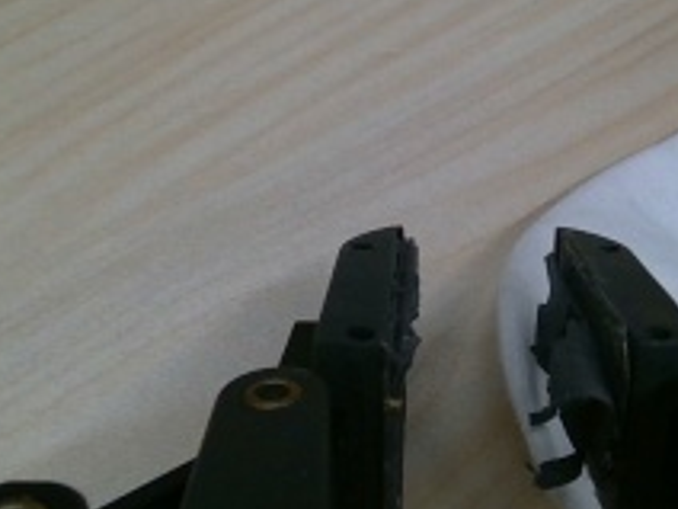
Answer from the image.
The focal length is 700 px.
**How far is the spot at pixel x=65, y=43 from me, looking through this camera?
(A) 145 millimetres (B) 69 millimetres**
(A)

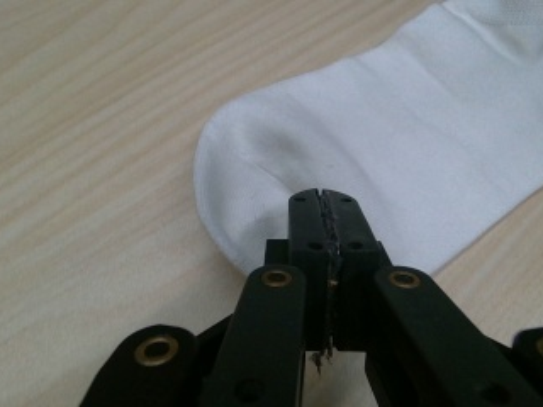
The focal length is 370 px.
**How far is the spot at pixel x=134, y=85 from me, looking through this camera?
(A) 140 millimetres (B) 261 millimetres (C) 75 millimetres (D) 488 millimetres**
(A)

